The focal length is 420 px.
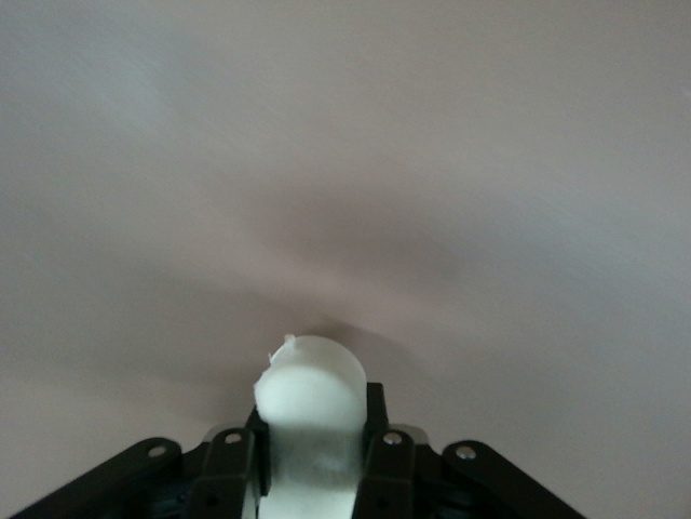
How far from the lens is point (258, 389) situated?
12.9 cm

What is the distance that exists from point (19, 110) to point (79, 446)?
132 millimetres

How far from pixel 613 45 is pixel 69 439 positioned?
0.854 feet

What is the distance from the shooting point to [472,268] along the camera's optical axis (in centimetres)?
16.5

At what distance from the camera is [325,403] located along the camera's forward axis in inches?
4.81

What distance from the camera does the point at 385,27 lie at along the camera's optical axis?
14.2 cm

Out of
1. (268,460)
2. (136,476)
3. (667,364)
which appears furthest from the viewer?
(667,364)

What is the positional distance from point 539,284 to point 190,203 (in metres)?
0.139

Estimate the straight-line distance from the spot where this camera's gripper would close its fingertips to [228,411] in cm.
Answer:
4.1

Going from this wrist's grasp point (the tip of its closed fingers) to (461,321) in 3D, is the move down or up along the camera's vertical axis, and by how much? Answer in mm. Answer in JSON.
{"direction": "up", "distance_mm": 39}

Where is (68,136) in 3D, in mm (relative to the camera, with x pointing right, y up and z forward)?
(-98, 44, 145)

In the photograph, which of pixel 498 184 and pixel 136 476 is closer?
pixel 136 476

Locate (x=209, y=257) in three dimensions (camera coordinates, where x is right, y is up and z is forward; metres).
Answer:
(-0.052, 0.002, 0.158)

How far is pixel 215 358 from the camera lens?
0.550 ft

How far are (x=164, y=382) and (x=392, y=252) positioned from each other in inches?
4.16

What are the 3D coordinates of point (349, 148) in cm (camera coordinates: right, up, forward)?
(0.0, 4.2, 15.1)

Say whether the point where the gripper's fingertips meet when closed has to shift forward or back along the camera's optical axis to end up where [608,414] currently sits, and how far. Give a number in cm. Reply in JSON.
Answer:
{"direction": "forward", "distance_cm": 2.0}

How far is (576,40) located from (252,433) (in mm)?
171

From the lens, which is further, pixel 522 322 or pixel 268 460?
pixel 522 322

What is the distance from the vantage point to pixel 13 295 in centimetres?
15.7

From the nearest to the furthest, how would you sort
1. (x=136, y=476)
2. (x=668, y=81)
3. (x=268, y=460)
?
1. (x=136, y=476)
2. (x=268, y=460)
3. (x=668, y=81)

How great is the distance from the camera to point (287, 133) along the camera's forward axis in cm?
14.9

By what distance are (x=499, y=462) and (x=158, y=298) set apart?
5.11 inches

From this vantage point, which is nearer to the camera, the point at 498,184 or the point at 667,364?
the point at 498,184

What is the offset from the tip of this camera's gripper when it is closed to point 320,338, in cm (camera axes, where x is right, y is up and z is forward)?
(0.0, 3.7, -2.0)

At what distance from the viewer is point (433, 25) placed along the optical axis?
0.143 metres

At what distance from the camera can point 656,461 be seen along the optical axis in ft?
0.629
